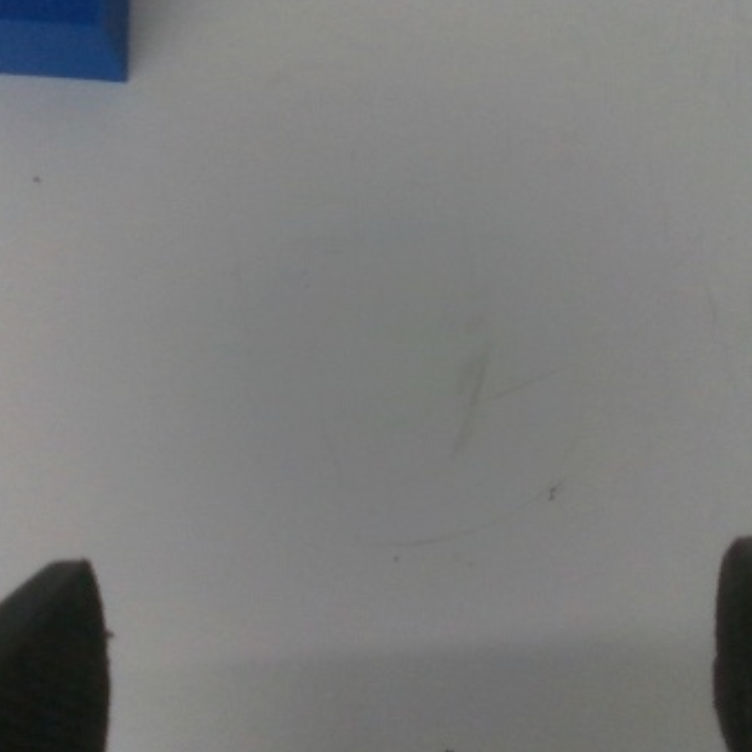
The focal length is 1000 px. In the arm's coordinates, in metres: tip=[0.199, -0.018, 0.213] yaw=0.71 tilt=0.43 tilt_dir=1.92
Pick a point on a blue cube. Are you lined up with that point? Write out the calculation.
Blue cube: at (9, 23)
Going straight down, the gripper lands at: (310, 502)
Gap right in the image ≈ -0.073 m
Gap up in the image ≈ 0.124 m
Image right, in the arm's axes = (cos(yaw), sin(yaw)) = (cos(0.71), sin(0.71)) = (0.758, 0.652)
Image up, in the arm's axes = (-sin(yaw), cos(yaw)) = (-0.652, 0.758)
Move = gap right × image right + gap up × image up = -0.073 × (0.758, 0.652) + 0.124 × (-0.652, 0.758) = (-0.136, 0.046) m
Target = tip + move = (0.199, -0.018) + (-0.136, 0.046) = (0.063, 0.028) m
Length of the move = √((-0.136)² + 0.046²) = 0.144 m
Lined up (within 0.02 m)? 0.144 ≥ 0.02, so no
